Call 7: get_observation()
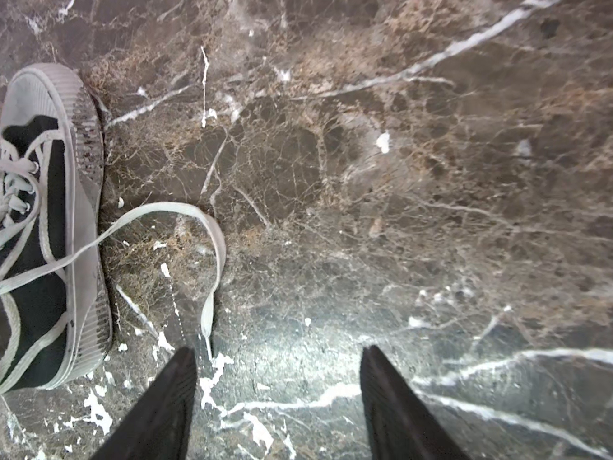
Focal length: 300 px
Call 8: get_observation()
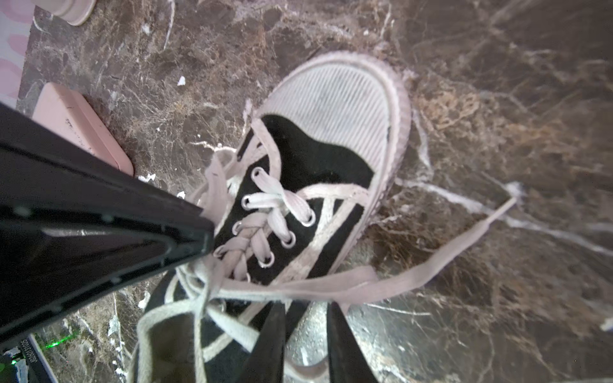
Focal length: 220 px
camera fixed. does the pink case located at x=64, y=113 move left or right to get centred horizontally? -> right
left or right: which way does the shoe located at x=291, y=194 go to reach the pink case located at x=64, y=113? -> left
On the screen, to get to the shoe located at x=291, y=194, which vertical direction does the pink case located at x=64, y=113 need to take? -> down
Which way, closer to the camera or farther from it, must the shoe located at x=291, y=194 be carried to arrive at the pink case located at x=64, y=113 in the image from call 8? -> farther
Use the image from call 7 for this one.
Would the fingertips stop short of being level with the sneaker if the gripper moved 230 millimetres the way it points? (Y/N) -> N
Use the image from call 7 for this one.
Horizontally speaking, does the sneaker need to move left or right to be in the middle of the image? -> right
